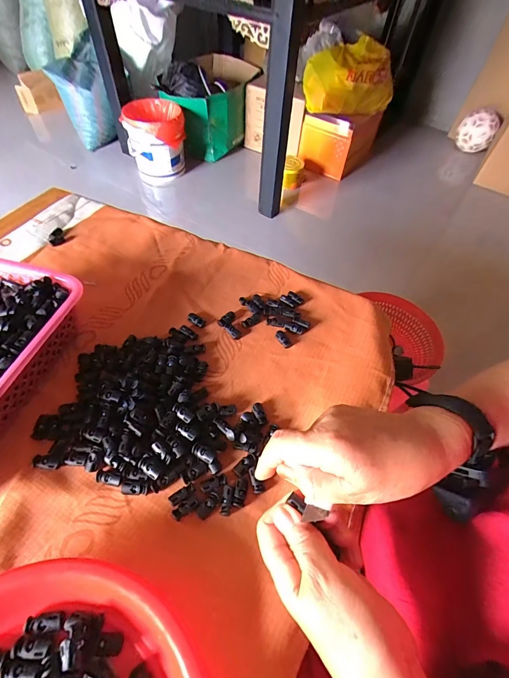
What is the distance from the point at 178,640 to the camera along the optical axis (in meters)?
0.25

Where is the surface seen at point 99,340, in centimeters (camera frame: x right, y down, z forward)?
(-21.5, 0.2, 45.6)

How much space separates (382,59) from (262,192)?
2.889 ft

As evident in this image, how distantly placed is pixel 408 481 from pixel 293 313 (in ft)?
0.97

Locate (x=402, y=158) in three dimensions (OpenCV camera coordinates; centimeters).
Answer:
(89.2, -109.3, 198.1)

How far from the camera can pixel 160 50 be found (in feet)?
5.21

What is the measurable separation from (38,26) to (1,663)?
2727 millimetres

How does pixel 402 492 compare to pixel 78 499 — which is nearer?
pixel 402 492

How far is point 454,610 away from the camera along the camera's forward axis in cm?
24.7

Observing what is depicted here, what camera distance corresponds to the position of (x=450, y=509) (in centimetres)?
27.5

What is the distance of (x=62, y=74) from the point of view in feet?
4.91

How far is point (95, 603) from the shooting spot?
271mm

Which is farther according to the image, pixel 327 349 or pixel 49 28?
pixel 49 28

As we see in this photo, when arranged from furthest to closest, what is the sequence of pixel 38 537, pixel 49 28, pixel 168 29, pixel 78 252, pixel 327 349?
pixel 49 28, pixel 168 29, pixel 78 252, pixel 327 349, pixel 38 537

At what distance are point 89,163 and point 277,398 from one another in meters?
1.97

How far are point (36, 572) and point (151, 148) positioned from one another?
5.186ft

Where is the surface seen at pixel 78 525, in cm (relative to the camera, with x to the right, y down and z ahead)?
(-17.3, 18.4, 32.3)

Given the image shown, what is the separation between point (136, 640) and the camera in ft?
0.86

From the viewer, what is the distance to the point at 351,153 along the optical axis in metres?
1.74

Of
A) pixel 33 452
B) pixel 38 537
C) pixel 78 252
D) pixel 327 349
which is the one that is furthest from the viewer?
pixel 78 252

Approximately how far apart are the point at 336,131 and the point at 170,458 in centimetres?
175.0

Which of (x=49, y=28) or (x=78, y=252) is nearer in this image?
(x=78, y=252)

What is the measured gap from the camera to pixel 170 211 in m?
1.70
